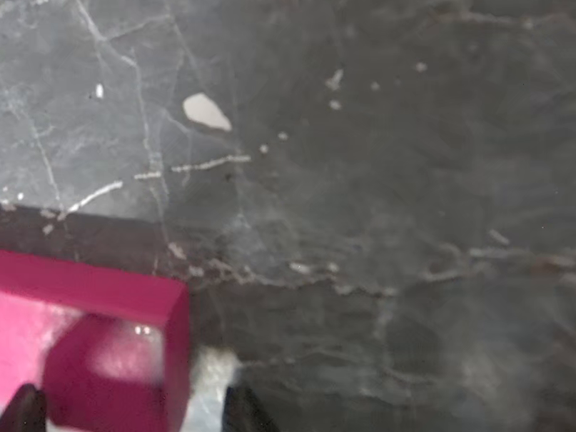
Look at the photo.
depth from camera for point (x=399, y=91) About 8.4 centimeters
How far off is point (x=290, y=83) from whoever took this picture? About 8.5 centimeters
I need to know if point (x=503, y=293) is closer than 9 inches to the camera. Yes
